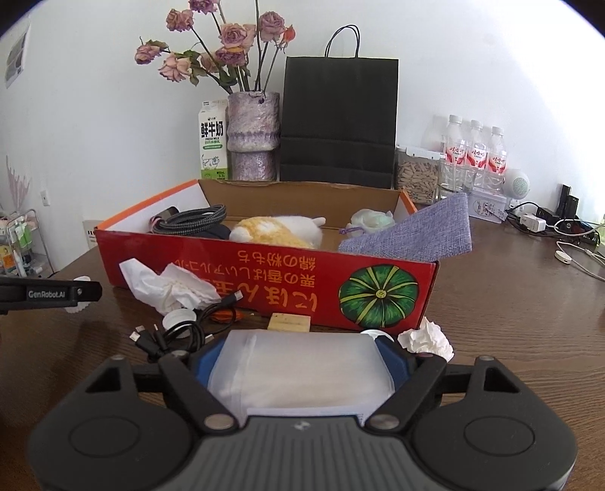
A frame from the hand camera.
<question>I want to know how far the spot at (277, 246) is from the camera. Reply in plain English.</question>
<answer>Looking through the camera, the spot at (277, 246) is about 7.8 in away.</answer>
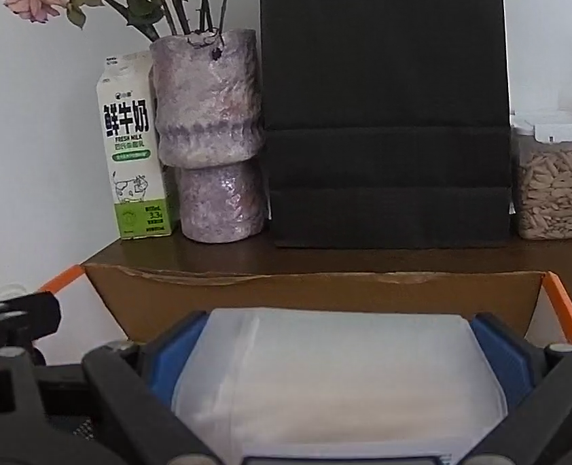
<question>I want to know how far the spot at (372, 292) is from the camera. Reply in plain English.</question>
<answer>Looking through the camera, the spot at (372, 292) is about 12.0 in away.</answer>
